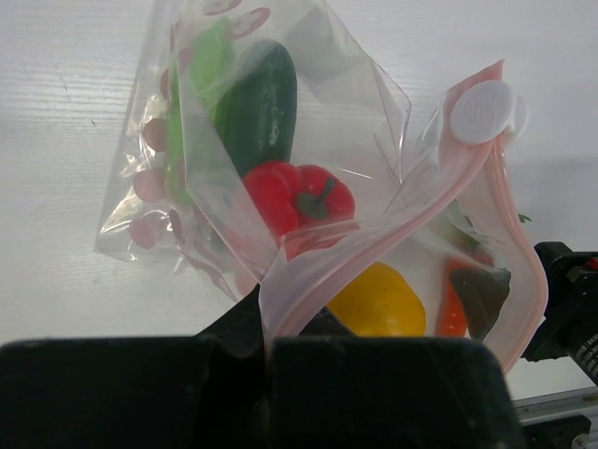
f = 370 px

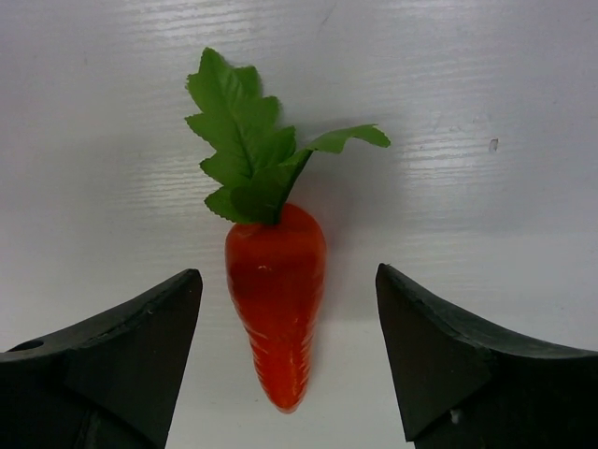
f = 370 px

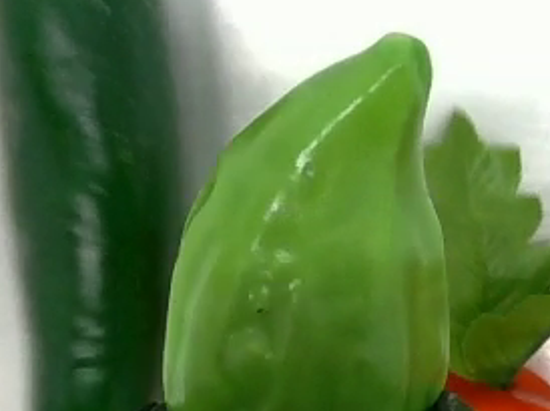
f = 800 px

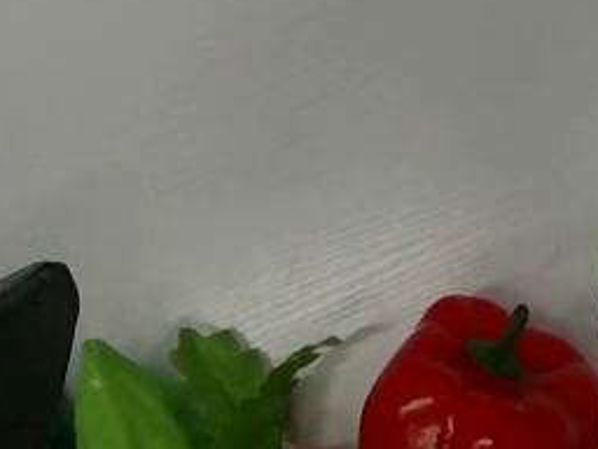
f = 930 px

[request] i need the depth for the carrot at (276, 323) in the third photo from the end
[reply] 16.2 cm
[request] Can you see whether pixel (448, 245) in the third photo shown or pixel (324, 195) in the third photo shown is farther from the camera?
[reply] pixel (448, 245) in the third photo shown
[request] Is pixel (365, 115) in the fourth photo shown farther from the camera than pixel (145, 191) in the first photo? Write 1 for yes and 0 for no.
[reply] 1
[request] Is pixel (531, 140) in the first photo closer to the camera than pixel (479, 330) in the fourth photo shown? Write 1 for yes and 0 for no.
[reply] 0
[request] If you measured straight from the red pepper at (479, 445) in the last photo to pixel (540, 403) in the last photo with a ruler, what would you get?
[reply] 2.3 cm
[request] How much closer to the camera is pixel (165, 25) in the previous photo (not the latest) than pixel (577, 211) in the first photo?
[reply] 20.1 cm
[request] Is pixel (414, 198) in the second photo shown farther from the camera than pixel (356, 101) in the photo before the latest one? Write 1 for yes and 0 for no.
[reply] 1
